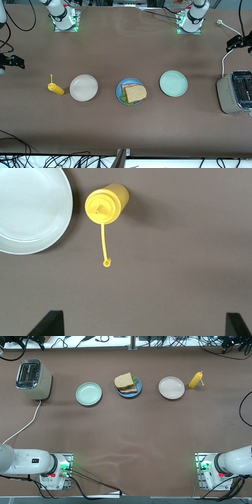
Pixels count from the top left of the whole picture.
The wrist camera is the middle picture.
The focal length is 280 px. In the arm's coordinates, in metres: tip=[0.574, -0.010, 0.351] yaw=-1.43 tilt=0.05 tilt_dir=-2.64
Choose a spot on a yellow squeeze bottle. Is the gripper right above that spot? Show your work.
Yellow squeeze bottle: pixel (106, 204)
Spot straight below the gripper: (154, 219)
Offset right in the image: about -0.058 m
Offset up in the image: about 0.046 m
Image right, in the arm's axes = (cos(yaw), sin(yaw)) = (cos(-1.43), sin(-1.43)) = (0.140, -0.990)
Image up, in the arm's axes = (-sin(yaw), cos(yaw)) = (0.990, 0.140)
Move = offset right * image right + offset up * image up = -0.058 * (0.140, -0.990) + 0.046 * (0.990, 0.140) = (0.037, 0.064) m
Target = tip + move = (0.574, -0.010) + (0.037, 0.064) = (0.611, 0.054) m
Distance to move = sqrt(0.037^2 + 0.064^2) = 0.074 m
Lined up (within 0.02 m)? 0.074 >= 0.02, so no
